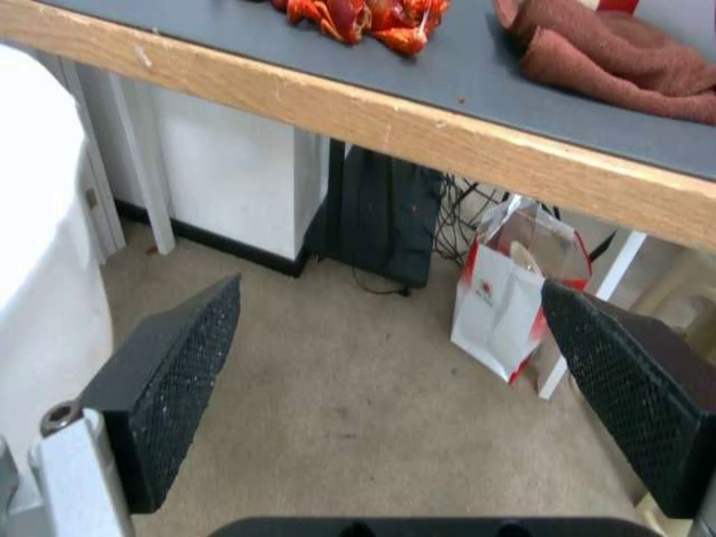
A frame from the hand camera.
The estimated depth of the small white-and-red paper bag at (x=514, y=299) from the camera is 959 millimeters.
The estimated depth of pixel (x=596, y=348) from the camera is 96 millimeters.
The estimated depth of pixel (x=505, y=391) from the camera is 1033 millimeters.
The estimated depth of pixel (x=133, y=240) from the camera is 1269 millimeters.
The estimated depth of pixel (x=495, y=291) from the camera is 984 millimeters.
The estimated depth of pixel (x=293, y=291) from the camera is 1197 millimeters.
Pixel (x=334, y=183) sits 1161 millimeters from the camera.
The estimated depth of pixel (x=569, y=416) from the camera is 1000 millimeters.
